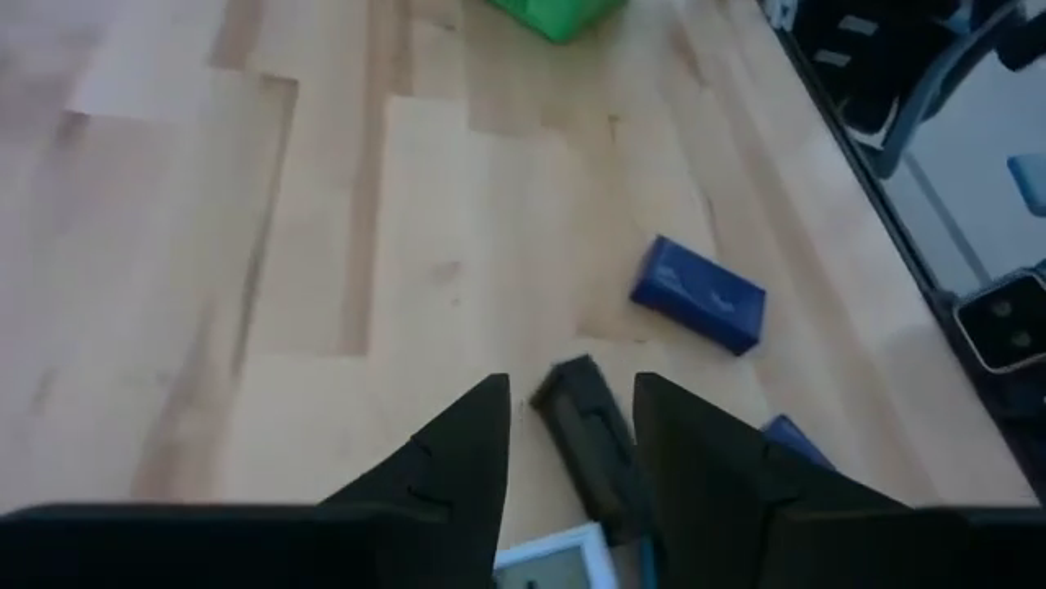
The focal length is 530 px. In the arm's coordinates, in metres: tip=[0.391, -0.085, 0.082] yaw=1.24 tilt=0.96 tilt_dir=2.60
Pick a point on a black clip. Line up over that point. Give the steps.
Black clip: pixel (592, 462)
Going straight down, the gripper lands at: (483, 497)
Error right in the picture ≈ 0.034 m
Error up in the picture ≈ 0.009 m
Picture right, in the arm's axes = (cos(yaw), sin(yaw)) = (cos(1.24), sin(1.24)) = (0.325, 0.946)
Picture up, in the arm's axes = (-sin(yaw), cos(yaw)) = (-0.946, 0.325)
Move = error right × picture right + error up × picture up = 0.034 × (0.325, 0.946) + 0.009 × (-0.946, 0.325) = (0.003, 0.035) m
New position = tip + move = (0.391, -0.085) + (0.003, 0.035) = (0.394, -0.050) m
Distance to move = √(0.003² + 0.035²) = 0.035 m
Already lined up (within 0.02 m)? 0.035 ≥ 0.02, so no
